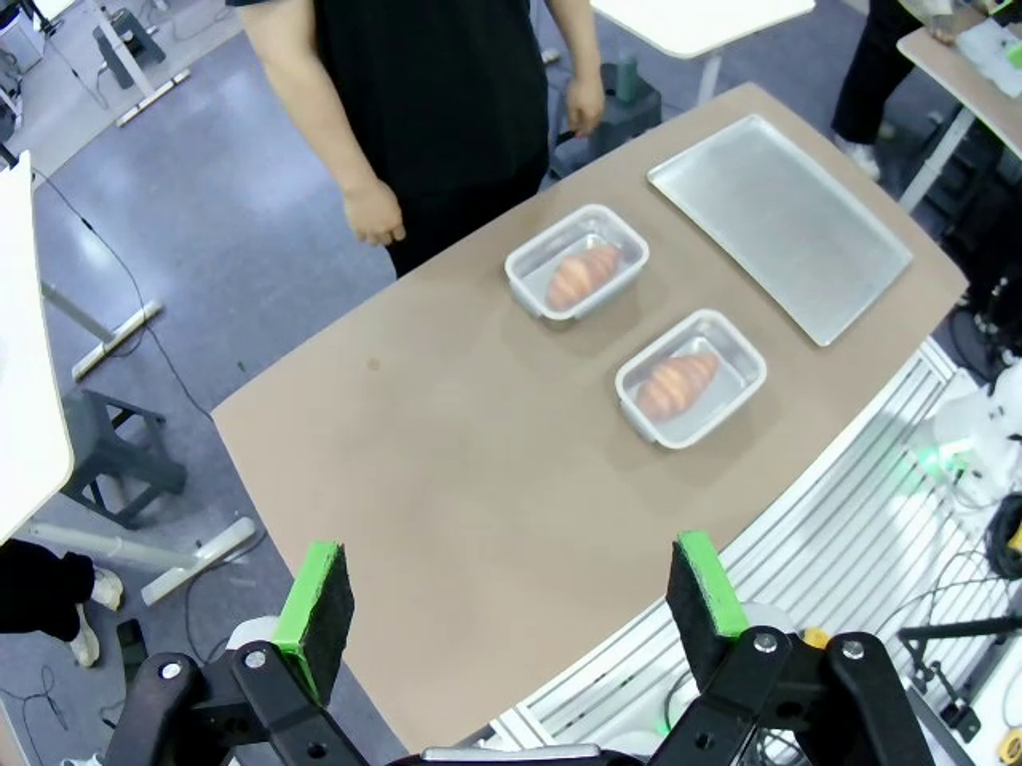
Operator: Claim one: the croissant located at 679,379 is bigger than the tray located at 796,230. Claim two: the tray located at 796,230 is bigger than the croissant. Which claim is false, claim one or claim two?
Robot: claim one
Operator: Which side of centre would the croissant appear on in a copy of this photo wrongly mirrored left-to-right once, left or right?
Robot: left
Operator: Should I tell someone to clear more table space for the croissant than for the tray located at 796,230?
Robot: no
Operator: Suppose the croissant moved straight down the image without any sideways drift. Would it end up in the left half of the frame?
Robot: no
